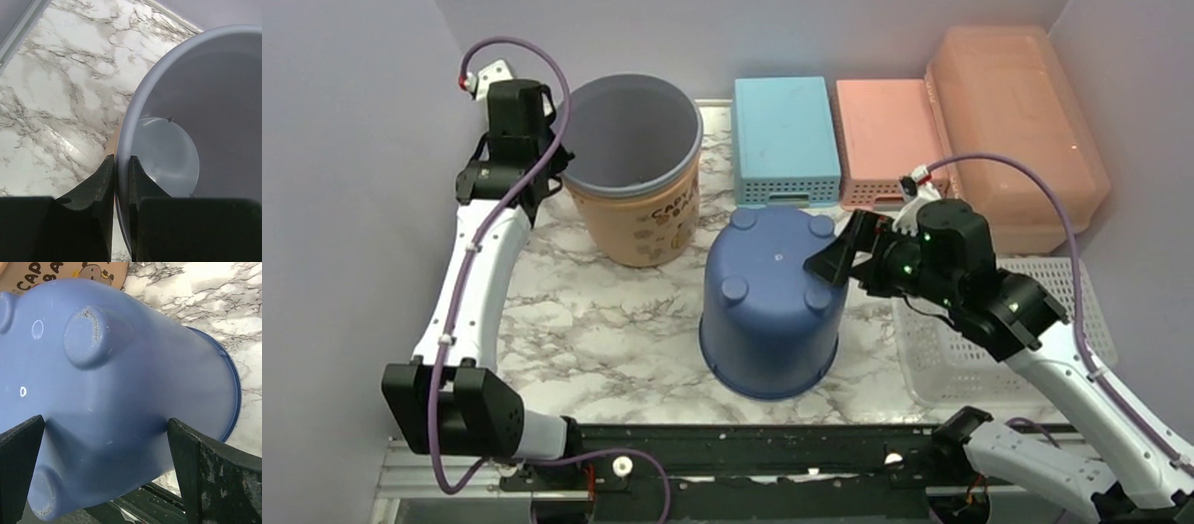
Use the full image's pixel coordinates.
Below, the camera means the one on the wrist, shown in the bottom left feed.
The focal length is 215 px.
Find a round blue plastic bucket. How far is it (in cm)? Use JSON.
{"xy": [117, 371], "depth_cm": 12.8}
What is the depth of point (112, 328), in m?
0.121
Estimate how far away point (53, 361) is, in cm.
14.8
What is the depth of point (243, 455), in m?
0.080
